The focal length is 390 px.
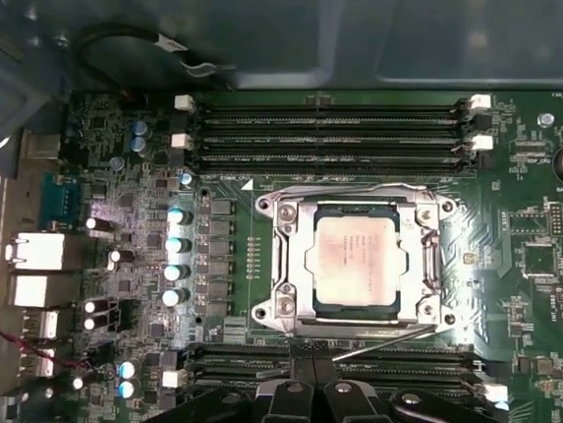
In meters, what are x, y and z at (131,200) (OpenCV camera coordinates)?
(-0.081, -0.006, 0.210)

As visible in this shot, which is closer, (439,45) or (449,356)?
(439,45)

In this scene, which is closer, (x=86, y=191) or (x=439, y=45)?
(x=439, y=45)

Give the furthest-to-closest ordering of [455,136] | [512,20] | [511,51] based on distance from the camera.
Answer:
1. [455,136]
2. [511,51]
3. [512,20]

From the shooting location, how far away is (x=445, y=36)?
160mm

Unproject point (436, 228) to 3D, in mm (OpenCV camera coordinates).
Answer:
(77, 9, 192)

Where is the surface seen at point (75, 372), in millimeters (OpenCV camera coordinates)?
(-103, 80, 194)

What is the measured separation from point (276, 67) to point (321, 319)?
5.01 inches

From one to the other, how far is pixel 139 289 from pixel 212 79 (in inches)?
4.62

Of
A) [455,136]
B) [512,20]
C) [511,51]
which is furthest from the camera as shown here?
[455,136]

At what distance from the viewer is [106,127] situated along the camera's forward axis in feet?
0.71

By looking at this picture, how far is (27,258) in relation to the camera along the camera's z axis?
0.18 m

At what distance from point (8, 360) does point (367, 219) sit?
18.2cm

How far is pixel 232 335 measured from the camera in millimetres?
199

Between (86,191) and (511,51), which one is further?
(86,191)

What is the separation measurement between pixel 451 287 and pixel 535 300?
42 millimetres

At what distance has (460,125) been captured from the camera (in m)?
0.20

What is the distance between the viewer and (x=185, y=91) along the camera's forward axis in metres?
0.21

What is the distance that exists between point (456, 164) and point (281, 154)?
0.295 ft

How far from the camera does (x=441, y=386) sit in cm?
18.5

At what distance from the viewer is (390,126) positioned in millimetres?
202

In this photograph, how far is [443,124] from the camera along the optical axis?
0.20 meters

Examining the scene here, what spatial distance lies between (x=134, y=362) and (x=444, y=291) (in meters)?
0.16
